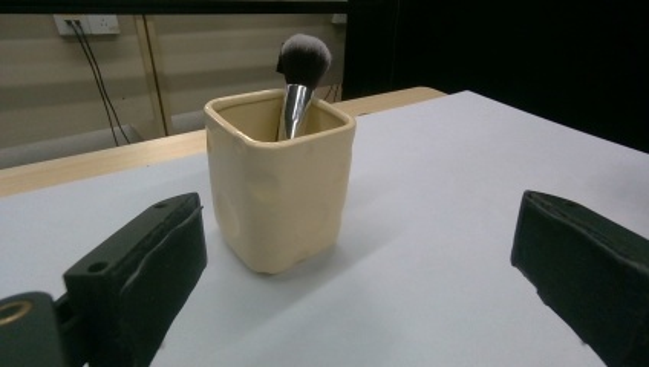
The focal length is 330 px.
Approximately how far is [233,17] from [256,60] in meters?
0.218

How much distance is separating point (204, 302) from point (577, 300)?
20.7cm

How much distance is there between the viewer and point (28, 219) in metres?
0.266

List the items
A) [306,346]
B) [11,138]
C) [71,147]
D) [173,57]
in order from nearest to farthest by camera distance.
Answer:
1. [306,346]
2. [11,138]
3. [71,147]
4. [173,57]

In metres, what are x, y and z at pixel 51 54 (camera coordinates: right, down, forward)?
(-0.875, -0.414, 1.053)

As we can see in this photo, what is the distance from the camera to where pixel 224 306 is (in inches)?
8.59

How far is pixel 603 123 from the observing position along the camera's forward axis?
2.859 ft

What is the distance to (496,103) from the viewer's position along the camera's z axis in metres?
0.626

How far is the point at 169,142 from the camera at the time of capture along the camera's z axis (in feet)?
1.417

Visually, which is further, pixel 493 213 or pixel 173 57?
pixel 173 57

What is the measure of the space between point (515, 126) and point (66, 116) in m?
1.373

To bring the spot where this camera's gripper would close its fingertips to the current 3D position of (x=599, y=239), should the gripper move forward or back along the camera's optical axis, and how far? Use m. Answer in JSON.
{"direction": "back", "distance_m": 0.046}

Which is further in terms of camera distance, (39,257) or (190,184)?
(190,184)

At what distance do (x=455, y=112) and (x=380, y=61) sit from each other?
3.334 feet

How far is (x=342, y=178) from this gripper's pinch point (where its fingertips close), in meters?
0.115

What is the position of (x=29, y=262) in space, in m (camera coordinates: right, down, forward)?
(-0.208, 0.055, 0.232)

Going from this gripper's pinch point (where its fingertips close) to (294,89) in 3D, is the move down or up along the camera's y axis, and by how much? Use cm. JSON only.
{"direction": "up", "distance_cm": 7.6}

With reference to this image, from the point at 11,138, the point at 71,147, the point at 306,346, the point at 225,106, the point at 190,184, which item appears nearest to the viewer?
the point at 306,346

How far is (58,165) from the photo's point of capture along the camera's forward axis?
1.201 feet

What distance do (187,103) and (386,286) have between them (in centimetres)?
144.5

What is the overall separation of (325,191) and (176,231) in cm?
14.9

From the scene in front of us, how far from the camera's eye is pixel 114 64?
1186 mm

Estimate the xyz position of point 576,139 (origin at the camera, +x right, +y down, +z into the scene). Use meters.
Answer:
(0.392, -0.068, 0.514)

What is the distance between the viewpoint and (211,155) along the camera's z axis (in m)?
0.221

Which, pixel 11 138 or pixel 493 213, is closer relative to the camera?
pixel 493 213

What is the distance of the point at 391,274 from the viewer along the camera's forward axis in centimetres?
25.5

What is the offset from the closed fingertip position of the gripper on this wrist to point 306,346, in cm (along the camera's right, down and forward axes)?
(-2.1, 9.2, 8.8)
